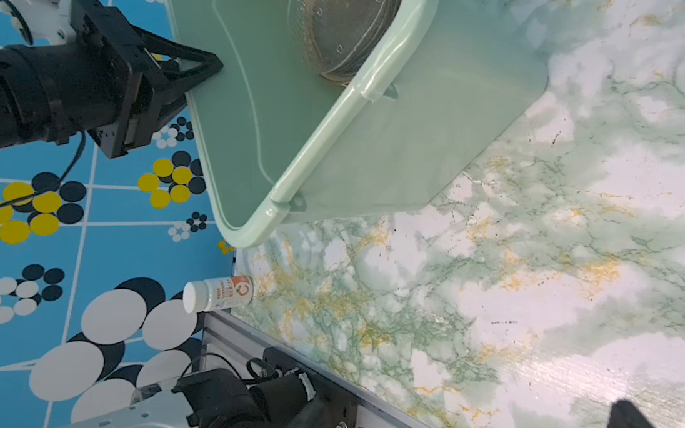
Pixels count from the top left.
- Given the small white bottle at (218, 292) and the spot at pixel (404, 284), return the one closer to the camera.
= spot at pixel (404, 284)
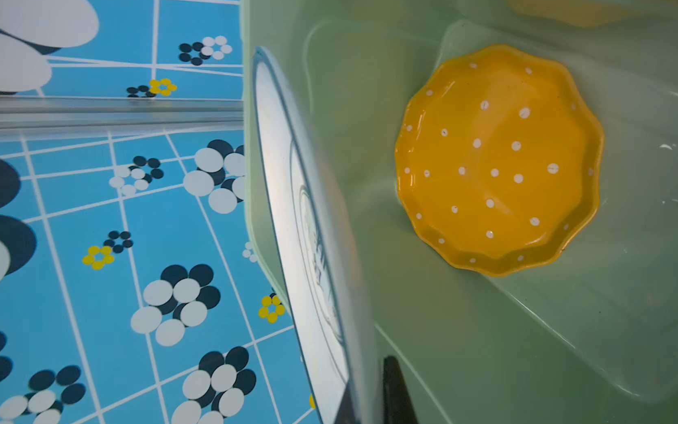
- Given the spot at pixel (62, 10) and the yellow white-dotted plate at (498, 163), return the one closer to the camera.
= yellow white-dotted plate at (498, 163)
